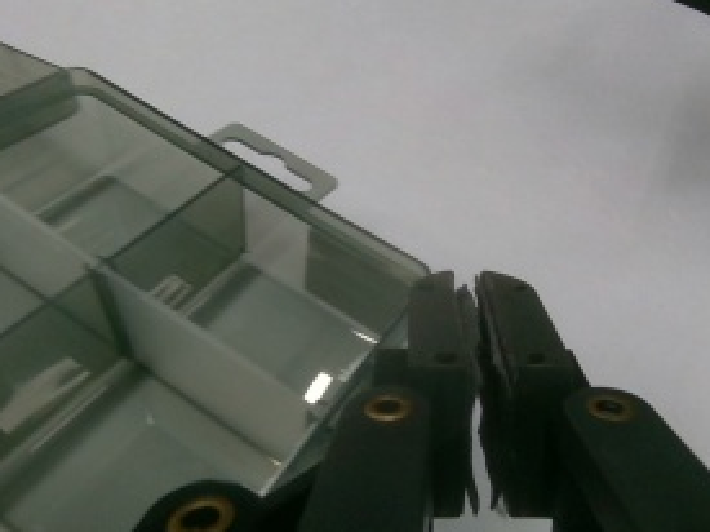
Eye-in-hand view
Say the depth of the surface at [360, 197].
21.8 centimetres
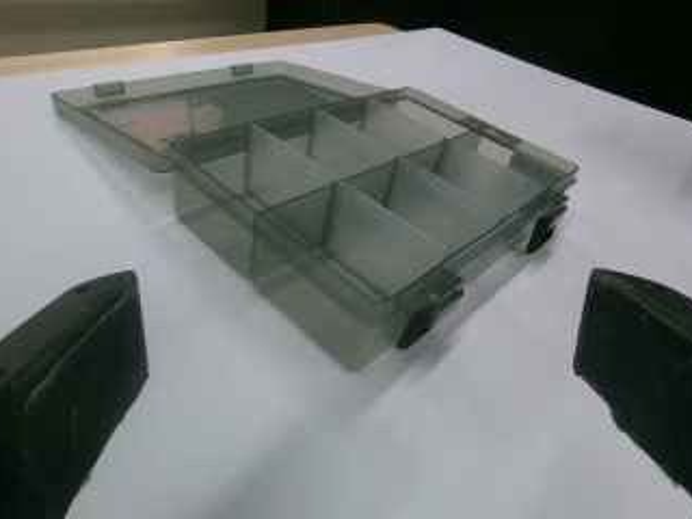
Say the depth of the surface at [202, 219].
21.9 centimetres
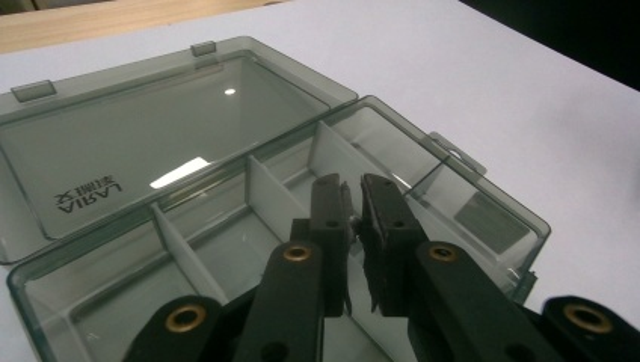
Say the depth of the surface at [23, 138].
18.4 centimetres
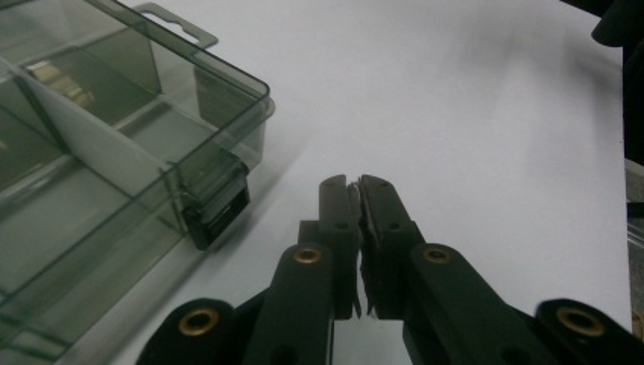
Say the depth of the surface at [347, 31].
23.3 centimetres
